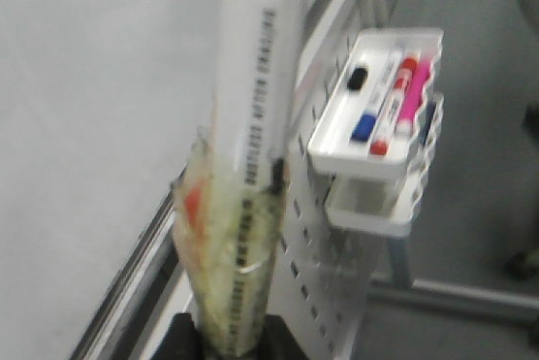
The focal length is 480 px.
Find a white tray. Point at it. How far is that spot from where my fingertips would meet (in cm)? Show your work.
Where the fingertips would meet: pixel (227, 349), depth: about 11.6 cm
White tray: pixel (335, 154), depth: about 42.1 cm
Forward = object depth - fingertip depth = 42.1 - 11.6 = 30.5 cm
Right of the fingertips: about 9.4 cm
Down from the fingertips: about -8.5 cm
Total distance = sqrt(forward^2 + right^2 + down^2) = sqrt(30.5^2 + 9.4^2 + (-8.5)^2) = 33.0 cm
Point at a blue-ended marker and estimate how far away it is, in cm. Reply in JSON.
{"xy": [365, 125], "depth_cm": 44.6}
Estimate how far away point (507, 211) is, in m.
1.151
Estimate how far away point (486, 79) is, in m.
1.453
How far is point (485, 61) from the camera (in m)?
1.501
